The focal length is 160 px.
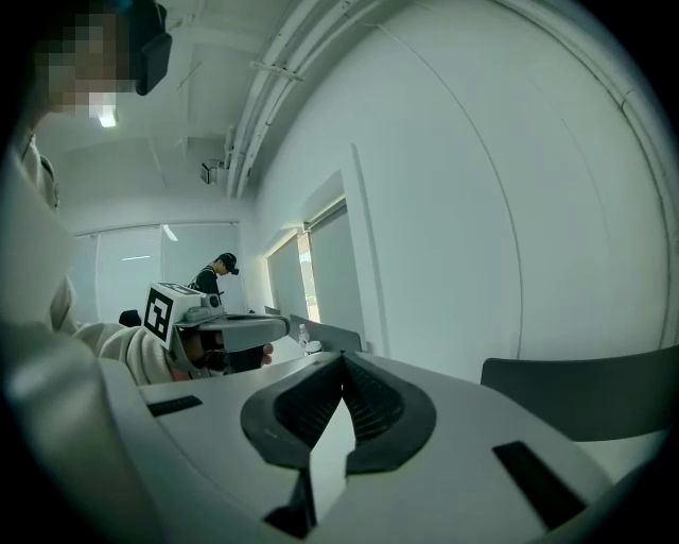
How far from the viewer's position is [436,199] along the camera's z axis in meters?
0.446

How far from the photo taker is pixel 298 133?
1.077 meters

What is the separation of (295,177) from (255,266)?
5.313 feet

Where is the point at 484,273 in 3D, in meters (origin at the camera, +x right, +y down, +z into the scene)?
(0.401, -0.001, 0.368)

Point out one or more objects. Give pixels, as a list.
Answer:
- ceiling light strip (108, 119)

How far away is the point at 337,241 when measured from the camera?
3.578 feet

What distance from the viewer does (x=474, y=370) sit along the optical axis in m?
0.381

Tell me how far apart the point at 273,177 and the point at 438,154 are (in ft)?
5.676

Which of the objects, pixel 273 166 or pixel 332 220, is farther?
pixel 273 166

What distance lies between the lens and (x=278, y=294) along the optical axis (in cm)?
204.7

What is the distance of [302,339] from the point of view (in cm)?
93.6

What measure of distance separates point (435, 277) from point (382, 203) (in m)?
0.349

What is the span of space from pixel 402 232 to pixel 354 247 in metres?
0.222

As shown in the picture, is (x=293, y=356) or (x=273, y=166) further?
(x=273, y=166)

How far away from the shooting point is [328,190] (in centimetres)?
90.5

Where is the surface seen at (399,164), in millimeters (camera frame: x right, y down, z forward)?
(213, -416, 518)

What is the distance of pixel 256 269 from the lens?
2267mm
